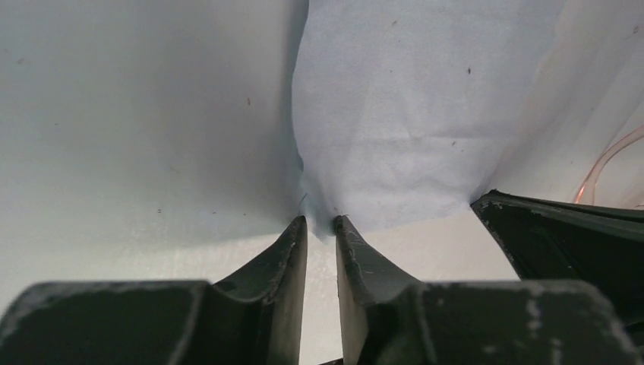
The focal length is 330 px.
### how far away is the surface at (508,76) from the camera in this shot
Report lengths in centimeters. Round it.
Around 16 centimeters.

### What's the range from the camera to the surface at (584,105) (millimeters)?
Around 204 millimeters.

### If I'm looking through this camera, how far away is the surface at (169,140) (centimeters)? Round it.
Around 11 centimeters.

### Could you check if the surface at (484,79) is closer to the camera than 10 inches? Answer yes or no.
Yes.

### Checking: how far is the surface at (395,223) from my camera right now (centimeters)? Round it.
Around 18 centimeters.

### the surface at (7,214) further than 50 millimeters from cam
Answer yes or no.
Yes.

